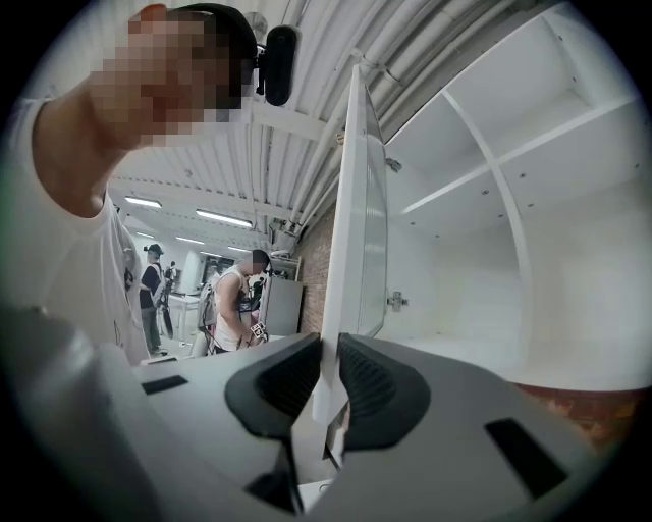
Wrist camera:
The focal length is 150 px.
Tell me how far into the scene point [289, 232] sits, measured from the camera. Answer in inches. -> about 122.7 in
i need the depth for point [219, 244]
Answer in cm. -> about 390.9 cm
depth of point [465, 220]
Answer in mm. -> about 320 mm
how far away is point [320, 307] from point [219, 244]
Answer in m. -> about 3.928 m
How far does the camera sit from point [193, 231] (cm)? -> about 350.9 cm
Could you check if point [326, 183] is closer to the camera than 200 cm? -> yes
